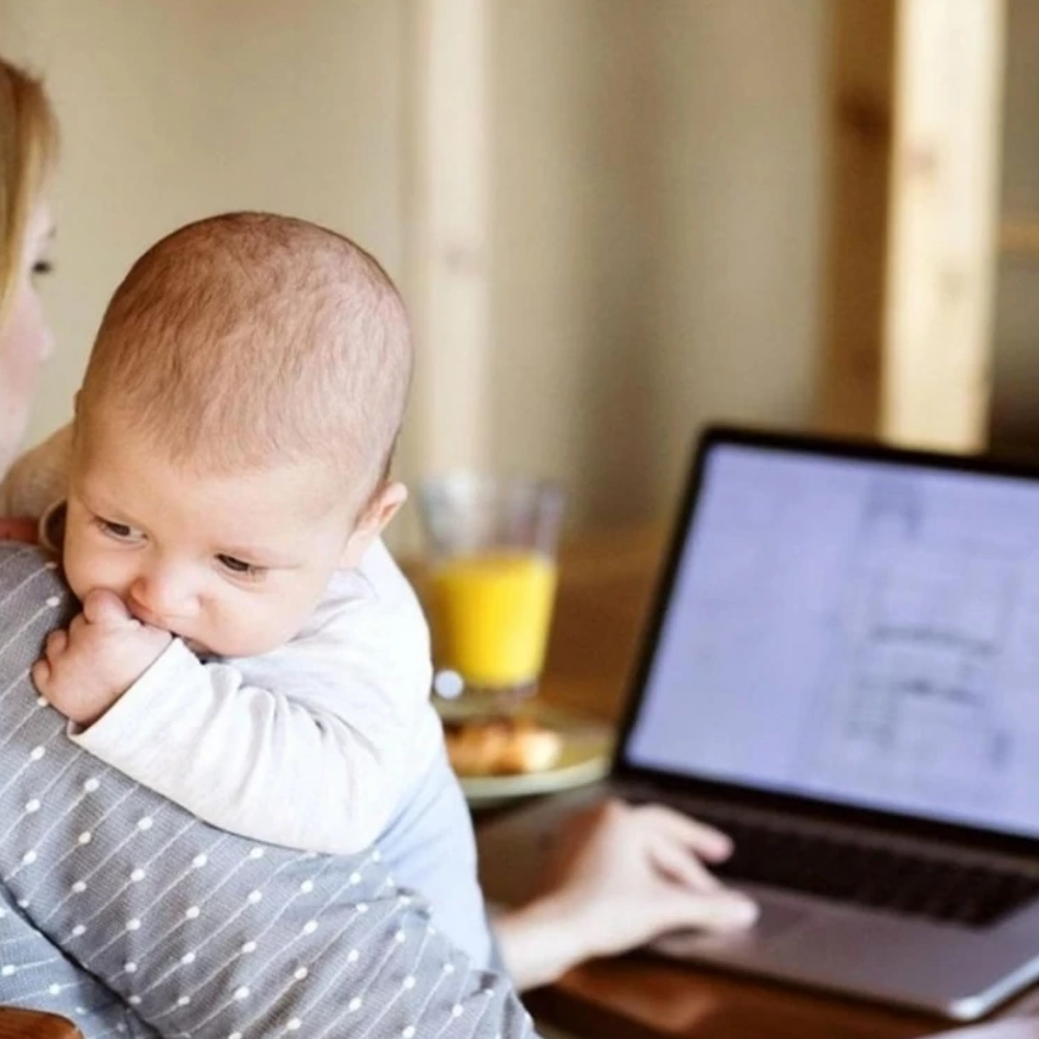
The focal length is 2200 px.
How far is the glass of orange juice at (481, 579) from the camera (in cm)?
169.4
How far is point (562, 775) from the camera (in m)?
1.563
